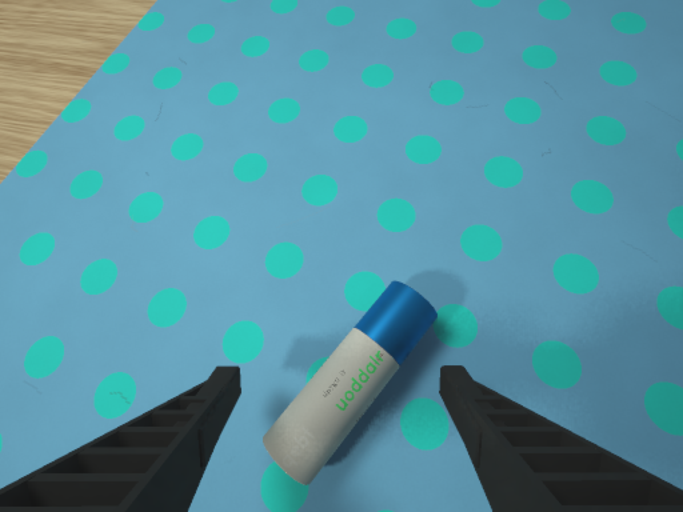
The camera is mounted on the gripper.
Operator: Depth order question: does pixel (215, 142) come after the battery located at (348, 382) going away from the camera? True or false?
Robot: True
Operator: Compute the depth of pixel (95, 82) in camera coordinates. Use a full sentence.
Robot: Seen from the camera, pixel (95, 82) lies at a depth of 20.6 centimetres.
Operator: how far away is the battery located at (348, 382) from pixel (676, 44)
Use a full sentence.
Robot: The distance separating pixel (676, 44) and the battery located at (348, 382) is roughly 23.2 centimetres.
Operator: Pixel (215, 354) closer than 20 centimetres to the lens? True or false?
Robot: True
